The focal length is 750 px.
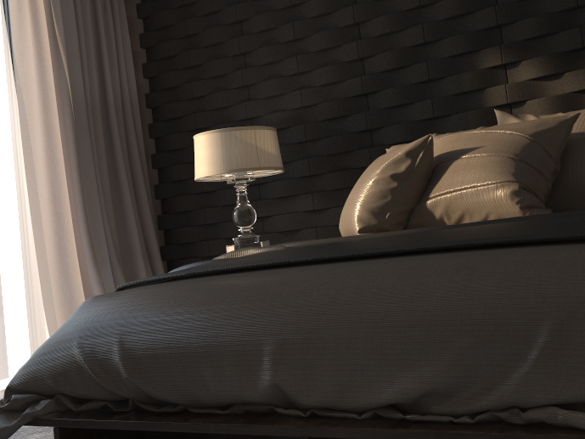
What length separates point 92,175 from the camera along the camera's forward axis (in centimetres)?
450

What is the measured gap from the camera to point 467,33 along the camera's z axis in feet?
12.1

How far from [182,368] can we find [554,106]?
2.36 metres

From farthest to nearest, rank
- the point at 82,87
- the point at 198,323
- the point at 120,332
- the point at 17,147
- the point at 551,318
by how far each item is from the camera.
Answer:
the point at 82,87 → the point at 17,147 → the point at 120,332 → the point at 198,323 → the point at 551,318

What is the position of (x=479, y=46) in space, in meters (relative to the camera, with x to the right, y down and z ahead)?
(0.95, -0.88, 3.67)

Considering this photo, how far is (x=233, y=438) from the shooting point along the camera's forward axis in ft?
7.10

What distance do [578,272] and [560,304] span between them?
0.28 feet

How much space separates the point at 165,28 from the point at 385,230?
2.73 m

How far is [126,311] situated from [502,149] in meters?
1.42

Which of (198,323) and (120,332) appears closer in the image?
(198,323)

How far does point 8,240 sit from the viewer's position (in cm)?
406

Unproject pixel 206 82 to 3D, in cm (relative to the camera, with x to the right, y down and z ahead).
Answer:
(-53, -85, 468)

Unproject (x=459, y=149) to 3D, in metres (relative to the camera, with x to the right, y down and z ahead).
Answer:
(0.64, -0.27, 2.79)

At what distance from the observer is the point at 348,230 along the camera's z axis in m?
2.96

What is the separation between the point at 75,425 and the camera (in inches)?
81.5

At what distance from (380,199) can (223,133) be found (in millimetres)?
1225

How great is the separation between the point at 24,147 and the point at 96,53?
94 centimetres

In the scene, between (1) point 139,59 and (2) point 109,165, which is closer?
(2) point 109,165

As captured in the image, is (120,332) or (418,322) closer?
(418,322)

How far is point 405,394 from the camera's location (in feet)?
5.09

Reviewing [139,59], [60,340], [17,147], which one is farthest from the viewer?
[139,59]

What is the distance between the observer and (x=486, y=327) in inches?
58.2

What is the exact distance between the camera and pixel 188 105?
15.7 feet
